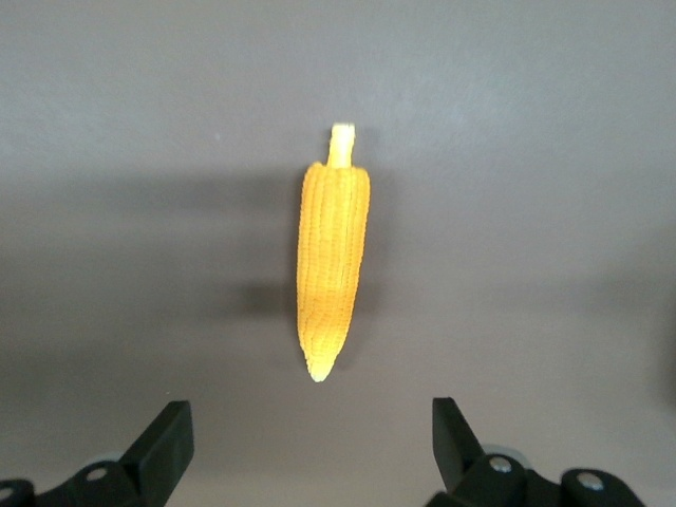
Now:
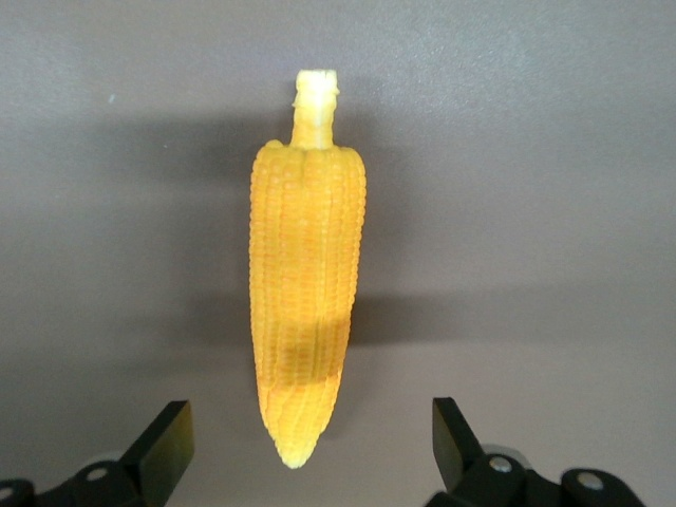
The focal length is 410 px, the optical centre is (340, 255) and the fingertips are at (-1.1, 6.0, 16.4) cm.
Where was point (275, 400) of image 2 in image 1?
[310, 324]
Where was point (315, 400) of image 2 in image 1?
[335, 324]
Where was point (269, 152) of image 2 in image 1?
[315, 169]
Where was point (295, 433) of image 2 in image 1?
[322, 348]
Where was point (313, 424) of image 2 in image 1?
[334, 342]
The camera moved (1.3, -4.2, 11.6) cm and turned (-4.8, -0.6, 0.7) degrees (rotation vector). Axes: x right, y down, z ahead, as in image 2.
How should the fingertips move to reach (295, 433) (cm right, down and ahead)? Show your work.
In image 1: (322, 348)
Lens distortion: small
Without the rotation = (322, 348) rotated by (4.8, 0.6, -0.7) degrees = (327, 313)
Parallax in y = 313 - 433 = -120 px
Pixels from centre = 313 - 255 = 58 px
Depth = (focal length * move down - pixels from centre * move ahead) / parallax = (410 * (-4.2) - 58 * 11.6) / (-120) = (-1722 - 672.8) / (-120) = -2394.8 / (-120) = 20.0 cm
Right of the camera = (x - centre x) * depth / focal length = (295 - 340) * 20.0 / 410 = -2.2 cm
Down from the camera = (y - centre y) * depth / focal length = (433 - 255) * 20.0 / 410 = 8.7 cm
Offset = (right, down, depth) - fingertips = (-2.2, 8.7, 20.0) - (-1.1, 6.0, 16.4) = (-1.1, 2.7, 3.6) cm
Between the fingers? no
